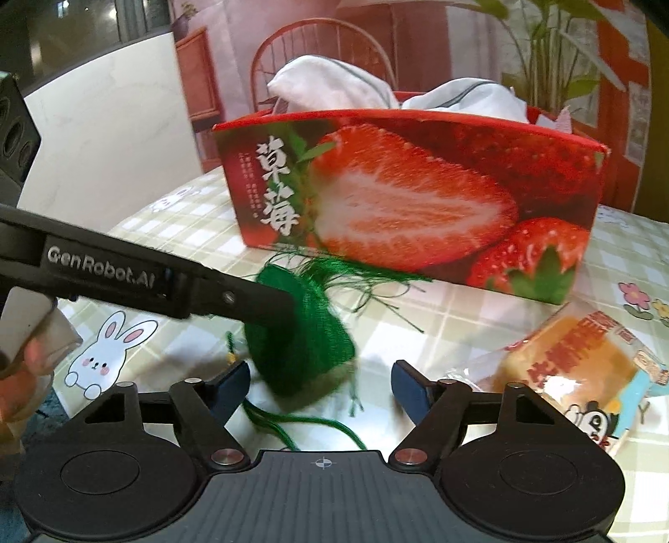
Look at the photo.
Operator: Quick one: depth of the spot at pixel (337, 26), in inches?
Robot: roughly 18.9 inches
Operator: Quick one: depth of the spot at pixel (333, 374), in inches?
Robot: roughly 7.3 inches
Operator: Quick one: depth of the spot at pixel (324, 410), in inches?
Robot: roughly 6.6 inches
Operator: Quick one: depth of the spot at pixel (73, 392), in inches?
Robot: roughly 7.4 inches
